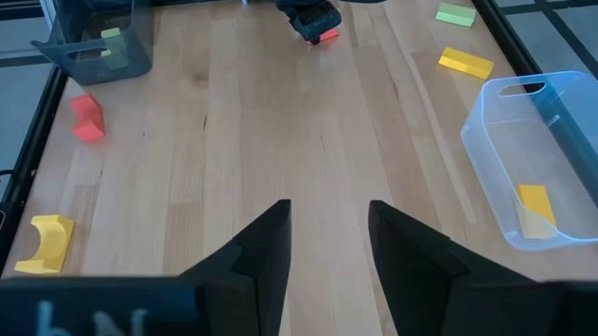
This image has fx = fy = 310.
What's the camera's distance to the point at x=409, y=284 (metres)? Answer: The point at x=409, y=284 sits about 0.077 metres away.
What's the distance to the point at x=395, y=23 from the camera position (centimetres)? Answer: Close to 53.6 centimetres.
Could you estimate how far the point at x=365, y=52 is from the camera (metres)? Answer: About 0.505 metres.
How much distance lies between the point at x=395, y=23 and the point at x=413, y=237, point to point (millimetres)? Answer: About 551 millimetres apart.
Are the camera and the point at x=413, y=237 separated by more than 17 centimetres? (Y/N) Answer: N
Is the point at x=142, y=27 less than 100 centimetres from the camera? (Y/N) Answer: Y
